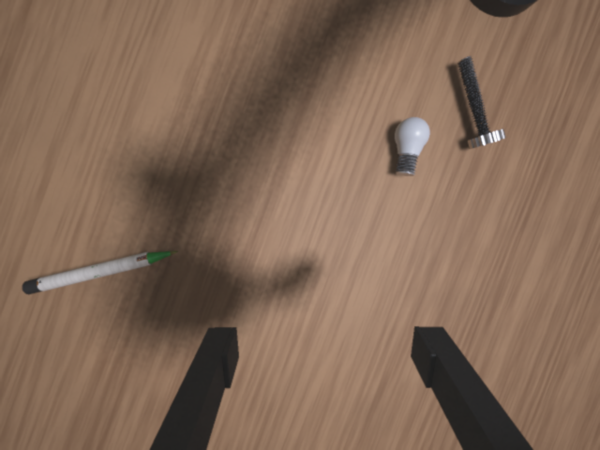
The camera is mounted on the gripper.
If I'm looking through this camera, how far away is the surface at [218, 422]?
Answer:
Around 26.5 cm.
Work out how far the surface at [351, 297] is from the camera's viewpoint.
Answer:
Around 27.2 cm.
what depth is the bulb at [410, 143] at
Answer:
Around 24.6 cm.
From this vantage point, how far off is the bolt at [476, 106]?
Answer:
Around 25.8 cm.
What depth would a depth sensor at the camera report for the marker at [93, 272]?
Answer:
Around 23.5 cm.
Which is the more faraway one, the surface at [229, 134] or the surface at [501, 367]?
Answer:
The surface at [501, 367].
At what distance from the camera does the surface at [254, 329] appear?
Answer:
Around 26.4 cm.
